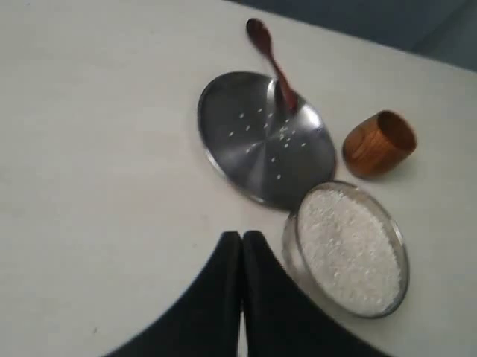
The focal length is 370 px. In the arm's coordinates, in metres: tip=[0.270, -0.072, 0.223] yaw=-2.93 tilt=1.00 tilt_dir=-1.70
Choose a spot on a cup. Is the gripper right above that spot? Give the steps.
Cup: at (383, 140)
Spot straight below the gripper: (105, 339)
Gap right in the picture: about 0.277 m
Gap up in the picture: about 0.229 m
Picture right, in the arm's axes = (cos(yaw), sin(yaw)) = (cos(-2.93), sin(-2.93)) = (-0.978, -0.210)
Picture up, in the arm's axes = (-sin(yaw), cos(yaw)) = (0.210, -0.978)
Move = gap right * picture right + gap up * picture up = 0.277 * (-0.978, -0.210) + 0.229 * (0.210, -0.978) = (-0.223, -0.282) m
Target = tip + move = (0.270, -0.072) + (-0.223, -0.282) = (0.047, -0.354) m
Distance to move = sqrt((-0.223)^2 + (-0.282)^2) = 0.360 m
Lined up (within 0.02 m)? 0.360 >= 0.02, so no
